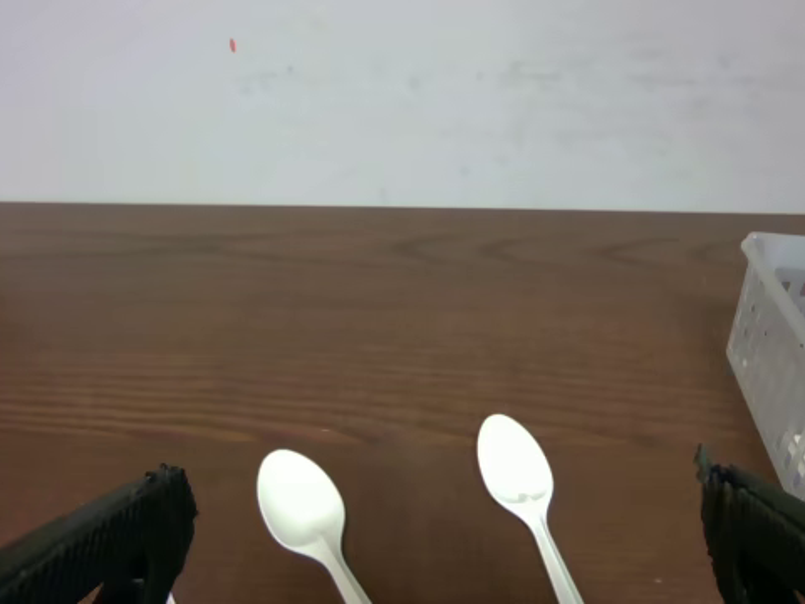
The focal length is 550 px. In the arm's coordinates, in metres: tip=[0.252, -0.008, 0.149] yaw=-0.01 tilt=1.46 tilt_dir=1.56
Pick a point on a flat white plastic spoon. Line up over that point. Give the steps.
Flat white plastic spoon: pixel (514, 467)
Going straight down, the gripper lands: below the picture
Gap right in the picture ≈ 0.043 m
Gap up in the picture ≈ 0.138 m
Picture right, in the arm's axes = (cos(yaw), sin(yaw)) = (cos(-0.01), sin(-0.01)) = (1.000, -0.010)
Picture up, in the arm's axes = (-sin(yaw), cos(yaw)) = (0.010, 1.000)
Move = gap right × picture right + gap up × picture up = 0.043 × (1.000, -0.010) + 0.138 × (0.010, 1.000) = (0.044, 0.138) m
Target = tip + move = (0.252, -0.008) + (0.044, 0.138) = (0.296, 0.130) m
Length of the move = √(0.044² + 0.138²) = 0.145 m
Lined up already (within 0.02 m)? 0.145 ≥ 0.02, so no
